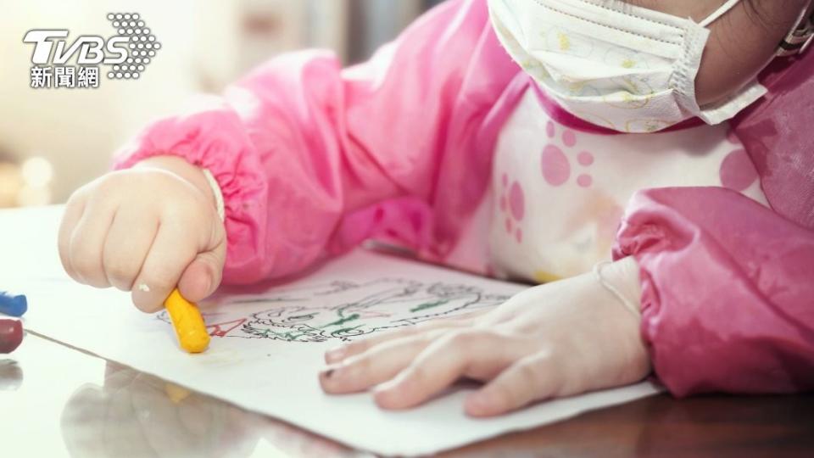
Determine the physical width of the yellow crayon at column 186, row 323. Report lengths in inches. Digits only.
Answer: 0.4
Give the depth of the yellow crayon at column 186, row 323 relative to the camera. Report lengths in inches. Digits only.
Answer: 23.9
